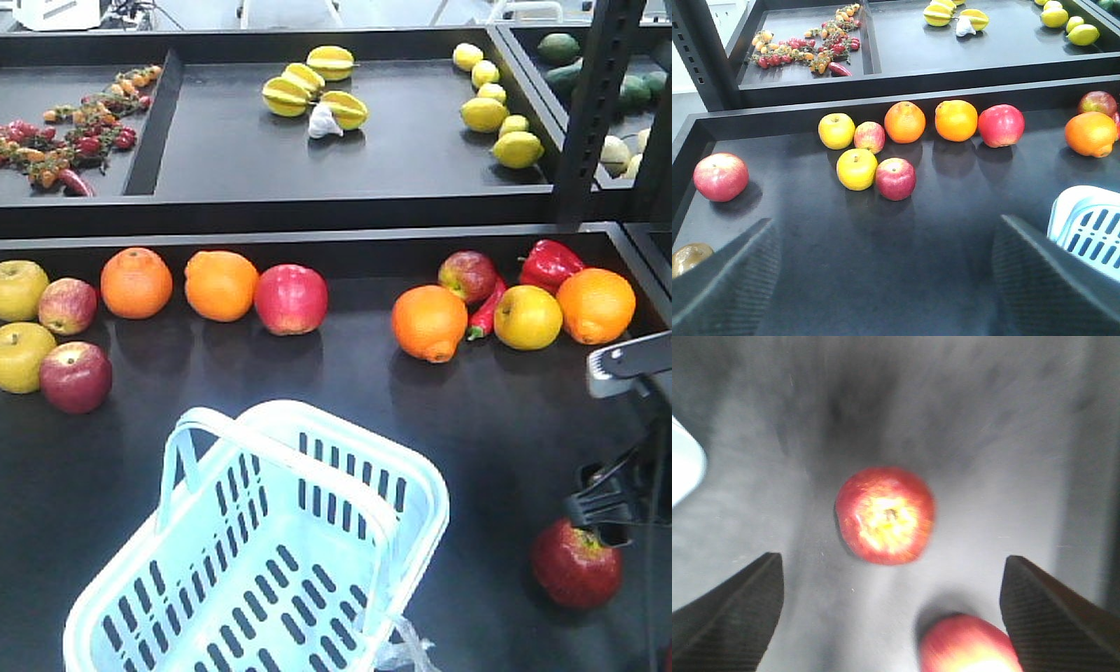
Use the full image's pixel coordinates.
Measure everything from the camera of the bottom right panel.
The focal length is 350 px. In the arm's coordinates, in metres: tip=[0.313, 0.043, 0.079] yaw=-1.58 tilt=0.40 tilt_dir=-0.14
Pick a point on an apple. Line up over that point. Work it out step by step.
Apple: at (886, 515)
Where the gripper would land: (886, 543)
Gap right in the image ≈ 0.000 m
Gap up in the image ≈ 0.018 m
Image right, in the arm's axes = (cos(yaw), sin(yaw)) = (cos(-1.58), sin(-1.58)) = (-0.009, -1.000)
Image up, in the arm's axes = (-sin(yaw), cos(yaw)) = (1.000, -0.009)
Move = gap right × image right + gap up × image up = 0.000 × (-0.009, -1.000) + 0.018 × (1.000, -0.009) = (0.018, 0.000) m
New position = tip + move = (0.313, 0.043) + (0.018, 0.000) = (0.331, 0.043) m
Length of the move = √(0.018² + 0.000²) = 0.018 m
Lined up before moving (within 0.02 m)? 0.018 < 0.02, so yes
